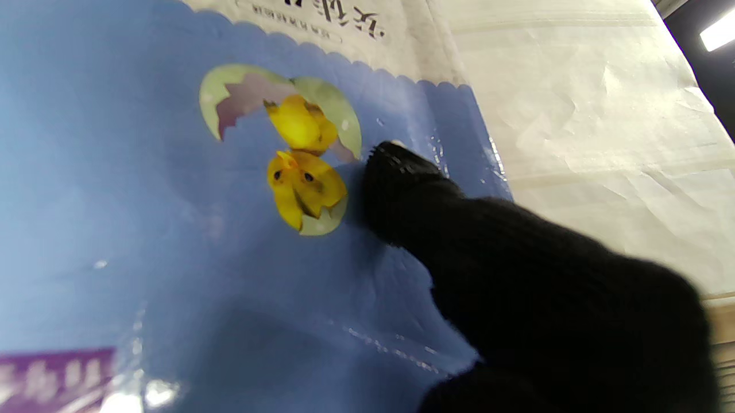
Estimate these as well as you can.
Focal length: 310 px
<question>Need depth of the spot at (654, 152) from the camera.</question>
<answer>The spot at (654, 152) sits about 24.2in away.</answer>
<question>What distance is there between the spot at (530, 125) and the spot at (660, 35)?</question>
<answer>About 13.7in.</answer>
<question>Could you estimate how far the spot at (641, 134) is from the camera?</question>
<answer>Depth: 24.1in.</answer>
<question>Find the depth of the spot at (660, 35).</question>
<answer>It's roughly 25.0in from the lens.</answer>
